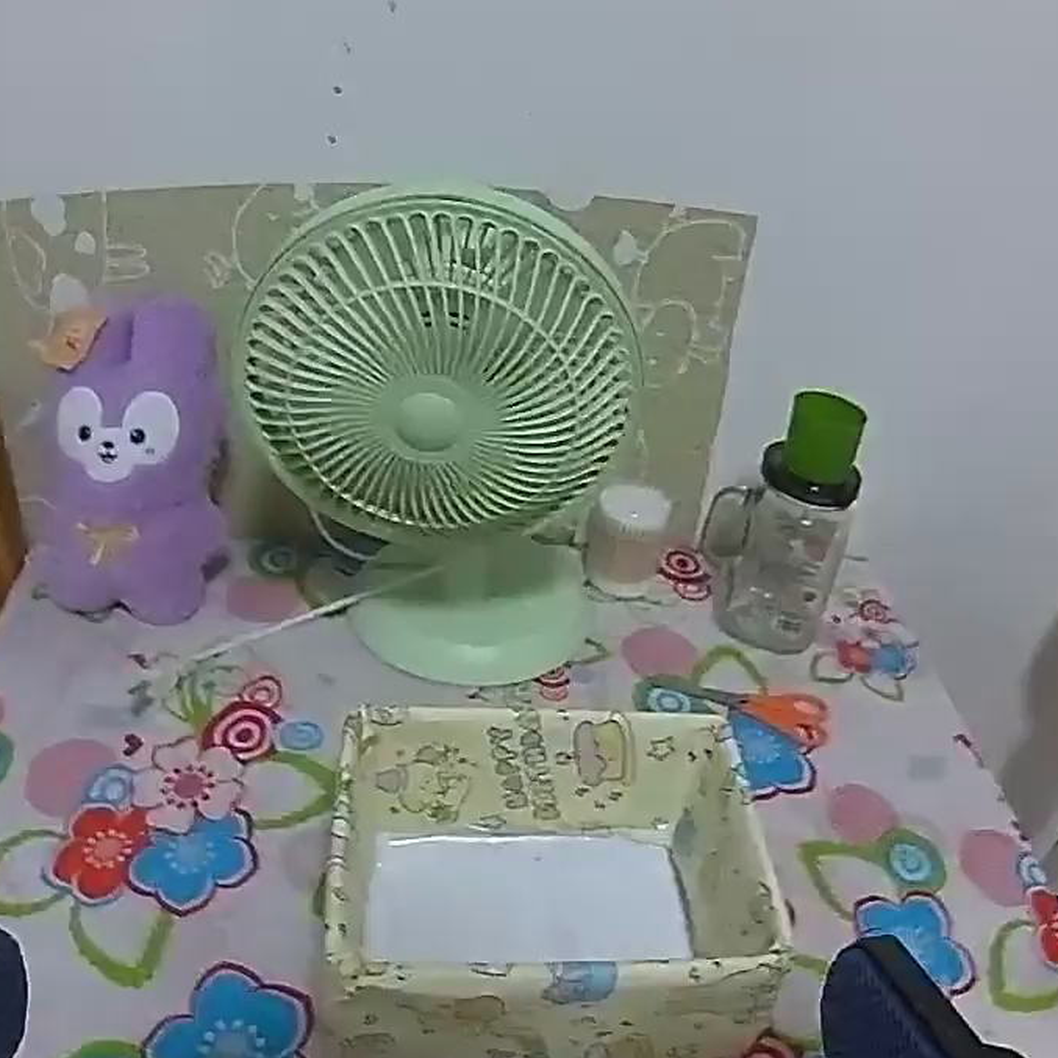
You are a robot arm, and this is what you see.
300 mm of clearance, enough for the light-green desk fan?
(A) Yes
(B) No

A

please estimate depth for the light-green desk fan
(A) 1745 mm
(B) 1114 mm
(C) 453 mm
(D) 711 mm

C

